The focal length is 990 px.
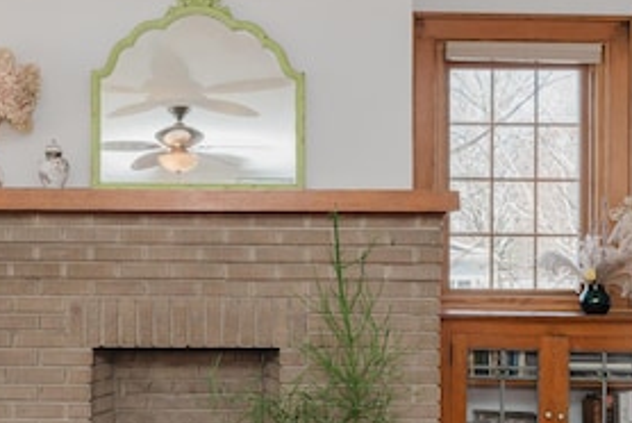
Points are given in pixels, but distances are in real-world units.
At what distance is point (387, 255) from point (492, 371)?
2.59ft

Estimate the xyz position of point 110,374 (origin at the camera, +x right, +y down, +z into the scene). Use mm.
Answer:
(-839, 663, 3938)

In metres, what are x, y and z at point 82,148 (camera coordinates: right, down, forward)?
(-0.97, -0.26, 4.05)

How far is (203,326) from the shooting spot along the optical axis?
12.4ft

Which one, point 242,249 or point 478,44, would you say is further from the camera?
point 478,44

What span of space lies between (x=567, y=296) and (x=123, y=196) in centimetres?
213

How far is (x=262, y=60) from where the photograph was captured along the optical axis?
13.5 ft

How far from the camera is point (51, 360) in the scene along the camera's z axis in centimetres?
369

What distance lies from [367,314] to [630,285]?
1.29m

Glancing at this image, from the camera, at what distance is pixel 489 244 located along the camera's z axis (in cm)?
467

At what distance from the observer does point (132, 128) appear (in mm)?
4050

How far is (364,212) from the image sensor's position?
12.6 feet

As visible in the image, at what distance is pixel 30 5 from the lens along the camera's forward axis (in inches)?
160

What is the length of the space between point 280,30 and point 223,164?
60 centimetres

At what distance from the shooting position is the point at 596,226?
15.4 feet

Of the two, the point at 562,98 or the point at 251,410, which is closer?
the point at 251,410

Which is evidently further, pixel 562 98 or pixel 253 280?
pixel 562 98

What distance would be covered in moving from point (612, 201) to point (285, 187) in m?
1.56

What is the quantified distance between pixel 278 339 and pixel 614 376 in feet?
4.91

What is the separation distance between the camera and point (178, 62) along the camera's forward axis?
4.09m

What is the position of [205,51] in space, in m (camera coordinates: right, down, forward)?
(-0.46, -0.65, 4.10)
